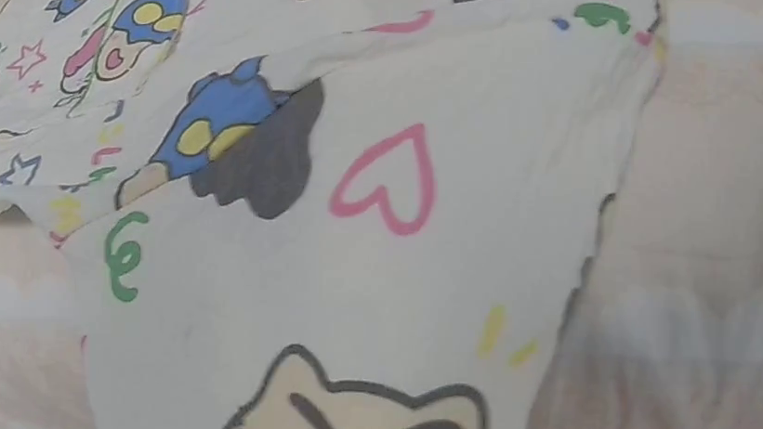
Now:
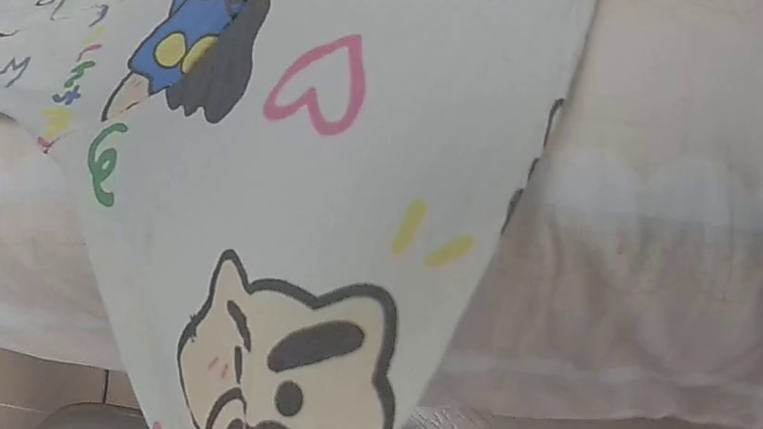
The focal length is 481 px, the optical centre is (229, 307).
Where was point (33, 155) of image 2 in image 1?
[45, 267]
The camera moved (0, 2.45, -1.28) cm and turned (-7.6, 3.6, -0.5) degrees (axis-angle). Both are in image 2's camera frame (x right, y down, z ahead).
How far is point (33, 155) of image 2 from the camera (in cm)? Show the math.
Same point in image 1: (45, 267)
Lens distortion: too large to triangulate
Depth ≈ 16.5 cm
